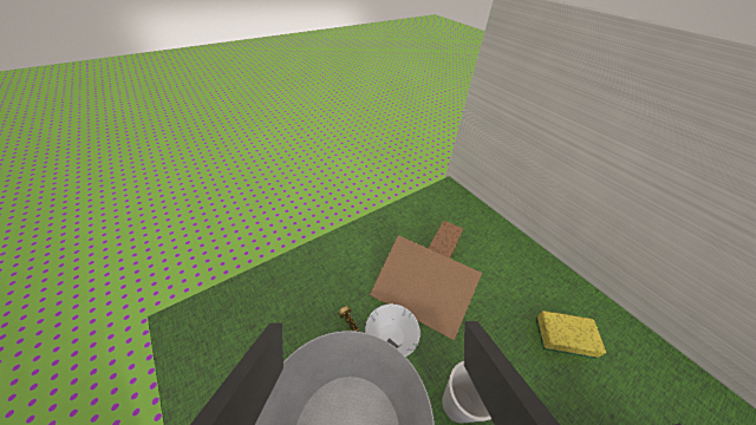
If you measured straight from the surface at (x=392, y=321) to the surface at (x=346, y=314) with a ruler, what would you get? 80 mm
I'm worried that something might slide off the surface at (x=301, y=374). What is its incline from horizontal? 76°
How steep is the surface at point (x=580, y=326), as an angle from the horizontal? 0°
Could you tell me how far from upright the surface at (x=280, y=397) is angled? 11°
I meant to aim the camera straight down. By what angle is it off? 44°
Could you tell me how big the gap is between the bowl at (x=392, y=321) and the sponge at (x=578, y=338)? 211 mm
